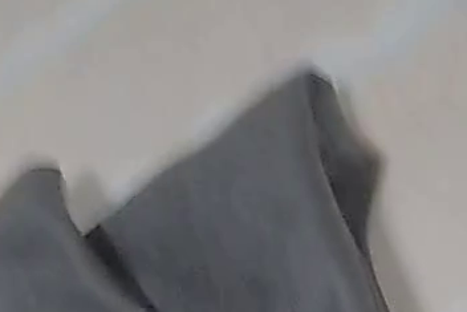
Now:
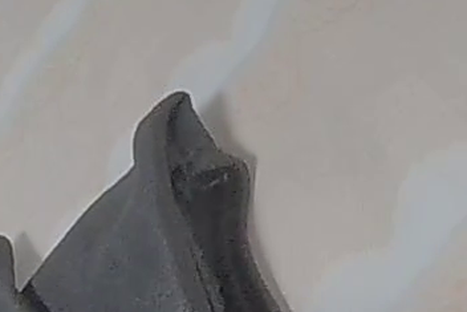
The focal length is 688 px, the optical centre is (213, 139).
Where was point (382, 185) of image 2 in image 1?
out of view
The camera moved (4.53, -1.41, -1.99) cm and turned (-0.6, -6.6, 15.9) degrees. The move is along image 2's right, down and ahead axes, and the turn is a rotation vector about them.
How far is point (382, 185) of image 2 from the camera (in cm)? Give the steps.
Match in image 1: out of view, so can't triangulate
Estimated depth: about 14.0 cm
